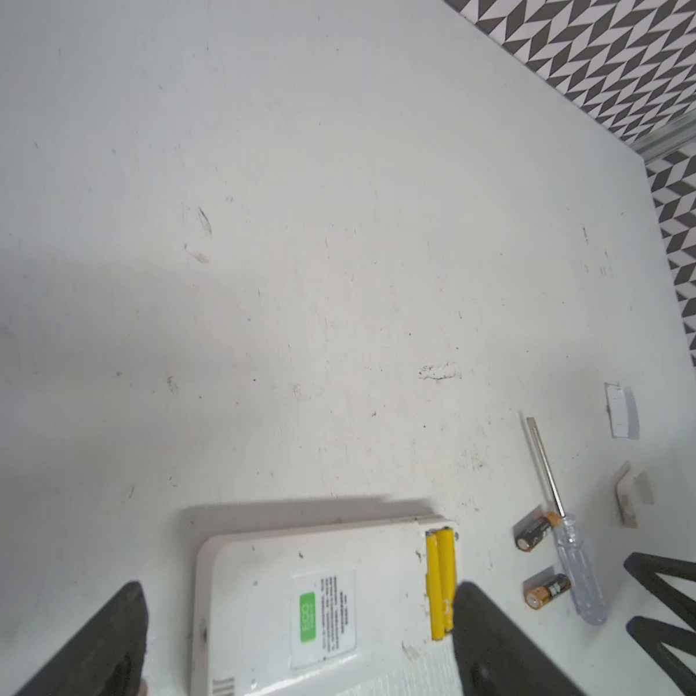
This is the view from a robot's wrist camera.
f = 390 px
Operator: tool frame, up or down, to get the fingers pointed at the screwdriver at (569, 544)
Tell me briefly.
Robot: It's down in the gripper's frame.
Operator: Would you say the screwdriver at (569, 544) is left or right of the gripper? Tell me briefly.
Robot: Right, no doubt.
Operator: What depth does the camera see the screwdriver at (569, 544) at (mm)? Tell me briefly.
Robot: The camera is 275 mm from the screwdriver at (569, 544).
